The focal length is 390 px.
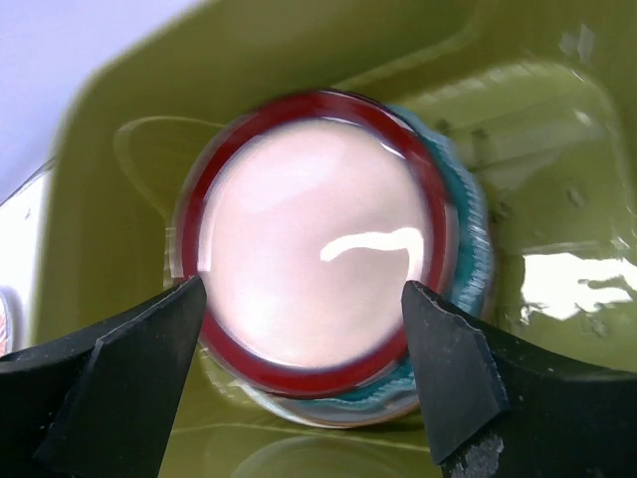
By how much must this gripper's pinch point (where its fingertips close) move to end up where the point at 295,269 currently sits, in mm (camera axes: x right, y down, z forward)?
(-9, -1, 100)

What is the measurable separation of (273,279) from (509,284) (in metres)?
0.15

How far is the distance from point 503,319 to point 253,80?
0.789 feet

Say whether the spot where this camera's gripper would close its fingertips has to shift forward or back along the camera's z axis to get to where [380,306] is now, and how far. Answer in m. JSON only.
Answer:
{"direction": "forward", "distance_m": 0.069}

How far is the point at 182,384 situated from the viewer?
0.13 metres

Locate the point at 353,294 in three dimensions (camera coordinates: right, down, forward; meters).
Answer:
(0.020, 0.029, 0.227)

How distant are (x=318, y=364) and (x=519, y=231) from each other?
151 mm

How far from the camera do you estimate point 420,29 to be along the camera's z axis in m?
0.24

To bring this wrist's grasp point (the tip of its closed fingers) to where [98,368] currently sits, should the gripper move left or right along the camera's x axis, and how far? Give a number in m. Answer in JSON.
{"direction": "left", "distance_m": 0.038}

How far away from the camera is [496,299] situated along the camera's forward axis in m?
0.25

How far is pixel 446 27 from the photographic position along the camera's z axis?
0.24 meters

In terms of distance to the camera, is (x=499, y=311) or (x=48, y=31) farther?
(x=48, y=31)

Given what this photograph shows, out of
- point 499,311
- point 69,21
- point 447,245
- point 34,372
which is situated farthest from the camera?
point 69,21

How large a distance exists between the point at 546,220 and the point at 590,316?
0.06 meters

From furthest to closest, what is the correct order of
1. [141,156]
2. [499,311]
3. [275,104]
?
[141,156]
[275,104]
[499,311]

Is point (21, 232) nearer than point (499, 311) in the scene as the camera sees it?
No

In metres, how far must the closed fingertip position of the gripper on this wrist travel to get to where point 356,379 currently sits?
0.09

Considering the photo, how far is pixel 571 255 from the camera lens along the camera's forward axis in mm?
228

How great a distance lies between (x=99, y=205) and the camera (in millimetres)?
319

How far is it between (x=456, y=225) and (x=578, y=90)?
0.405ft

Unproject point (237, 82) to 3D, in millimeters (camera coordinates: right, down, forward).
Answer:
(-61, -122, 290)

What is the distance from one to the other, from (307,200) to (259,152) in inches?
2.29

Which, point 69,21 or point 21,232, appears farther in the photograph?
point 21,232

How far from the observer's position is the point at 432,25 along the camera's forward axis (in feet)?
0.79

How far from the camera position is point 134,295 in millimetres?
334

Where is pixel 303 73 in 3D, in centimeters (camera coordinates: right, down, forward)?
(-1.1, -12.5, 28.3)

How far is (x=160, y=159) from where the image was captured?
1.157ft
